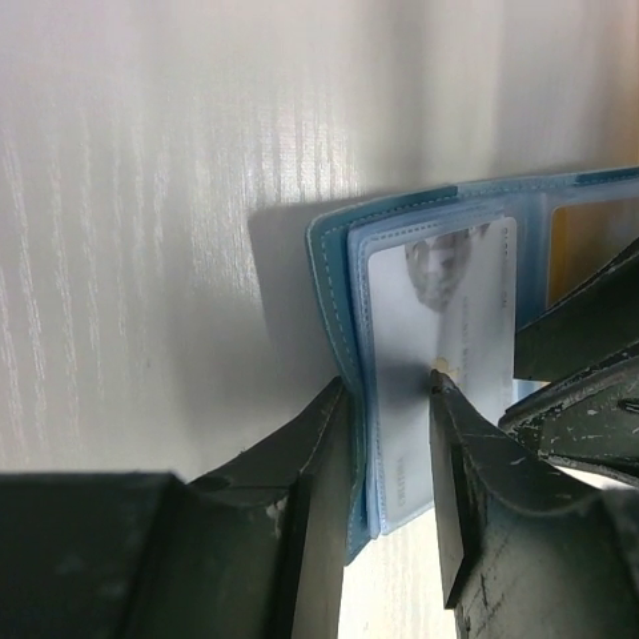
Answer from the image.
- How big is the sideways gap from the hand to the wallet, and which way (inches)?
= 0.4 to the right
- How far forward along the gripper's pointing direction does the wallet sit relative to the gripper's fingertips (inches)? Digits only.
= 0.7
